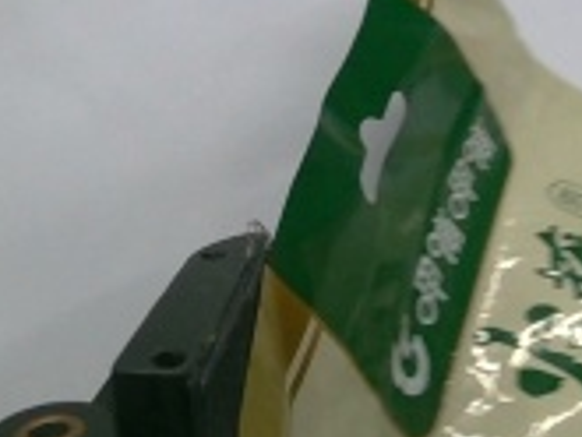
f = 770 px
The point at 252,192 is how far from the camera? It's about 16.6 centimetres away.
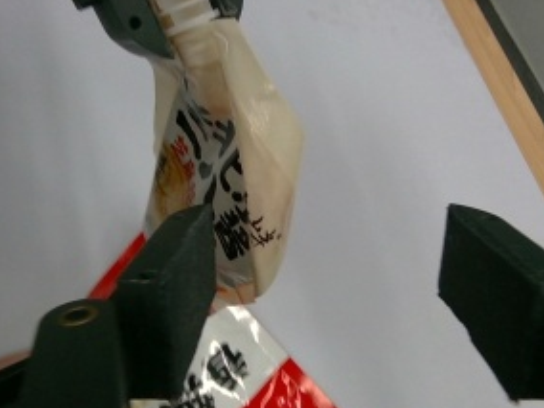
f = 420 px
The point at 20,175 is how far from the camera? It's about 27.6 centimetres away.
